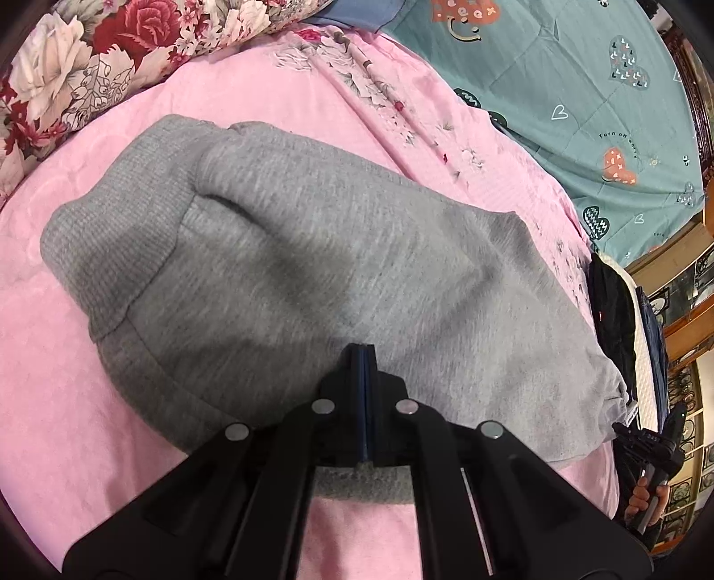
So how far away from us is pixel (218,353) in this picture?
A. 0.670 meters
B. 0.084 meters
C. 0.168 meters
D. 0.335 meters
B
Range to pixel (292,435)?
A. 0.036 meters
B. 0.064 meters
B
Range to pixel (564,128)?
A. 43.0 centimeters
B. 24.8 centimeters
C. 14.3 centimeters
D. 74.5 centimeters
A
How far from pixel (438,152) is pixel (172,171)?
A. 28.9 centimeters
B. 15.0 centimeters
A
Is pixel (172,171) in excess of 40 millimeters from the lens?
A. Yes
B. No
A
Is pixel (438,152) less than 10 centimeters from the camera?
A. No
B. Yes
A
